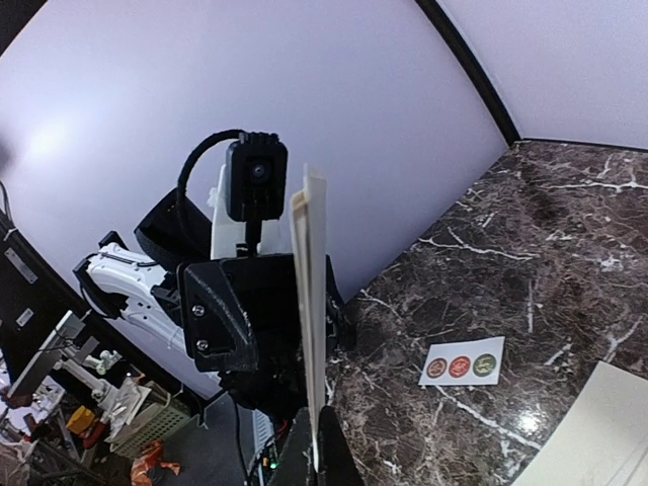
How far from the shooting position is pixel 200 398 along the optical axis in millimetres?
763

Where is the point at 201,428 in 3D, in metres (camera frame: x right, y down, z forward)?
(-0.257, 0.422, 0.688)

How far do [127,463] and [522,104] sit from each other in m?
3.57

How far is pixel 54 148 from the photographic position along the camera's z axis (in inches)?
21.56

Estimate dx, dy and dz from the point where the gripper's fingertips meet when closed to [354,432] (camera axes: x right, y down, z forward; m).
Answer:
(0.056, 0.214, 0.345)

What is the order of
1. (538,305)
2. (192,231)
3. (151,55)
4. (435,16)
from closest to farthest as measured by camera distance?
(192,231) < (538,305) < (151,55) < (435,16)

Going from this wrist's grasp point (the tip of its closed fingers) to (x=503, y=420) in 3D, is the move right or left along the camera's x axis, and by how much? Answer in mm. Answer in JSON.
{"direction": "right", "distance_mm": 207}

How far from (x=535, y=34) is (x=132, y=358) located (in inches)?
41.88

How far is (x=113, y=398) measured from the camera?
1.09 metres

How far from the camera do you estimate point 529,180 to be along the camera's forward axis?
57.3 cm

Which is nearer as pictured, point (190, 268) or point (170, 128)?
point (190, 268)

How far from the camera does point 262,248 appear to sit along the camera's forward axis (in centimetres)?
24.2

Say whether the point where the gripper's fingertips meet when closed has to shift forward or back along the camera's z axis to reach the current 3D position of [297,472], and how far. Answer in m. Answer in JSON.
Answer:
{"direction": "back", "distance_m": 0.032}

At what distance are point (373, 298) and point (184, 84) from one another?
54.9cm

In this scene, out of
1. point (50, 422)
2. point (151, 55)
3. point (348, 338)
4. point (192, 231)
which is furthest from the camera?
point (50, 422)

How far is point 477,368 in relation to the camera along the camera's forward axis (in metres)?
0.39

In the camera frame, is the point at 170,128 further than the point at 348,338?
Yes

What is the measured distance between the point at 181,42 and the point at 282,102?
0.780 feet

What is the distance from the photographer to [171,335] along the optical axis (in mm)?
490

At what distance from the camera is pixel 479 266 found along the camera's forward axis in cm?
51.9

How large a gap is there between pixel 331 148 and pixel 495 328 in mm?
451

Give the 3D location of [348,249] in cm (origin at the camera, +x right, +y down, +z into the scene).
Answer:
(7.2, 1.2, 72.9)

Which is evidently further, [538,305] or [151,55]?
[151,55]

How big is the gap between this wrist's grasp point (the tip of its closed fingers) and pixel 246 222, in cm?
15.2

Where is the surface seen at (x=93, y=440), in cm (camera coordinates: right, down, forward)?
(-175.8, 156.6, 206.6)

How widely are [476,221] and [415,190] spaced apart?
16.6 centimetres

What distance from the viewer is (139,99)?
568mm
